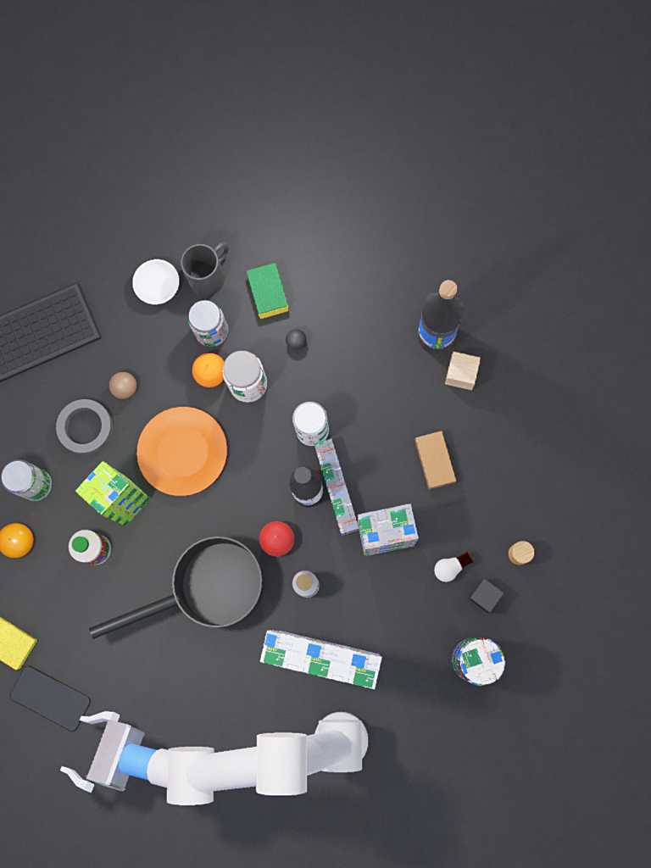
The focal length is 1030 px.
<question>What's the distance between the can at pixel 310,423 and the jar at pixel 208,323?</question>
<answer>29cm</answer>
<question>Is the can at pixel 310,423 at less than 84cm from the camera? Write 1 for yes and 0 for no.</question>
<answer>0</answer>
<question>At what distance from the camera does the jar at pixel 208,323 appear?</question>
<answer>202cm</answer>
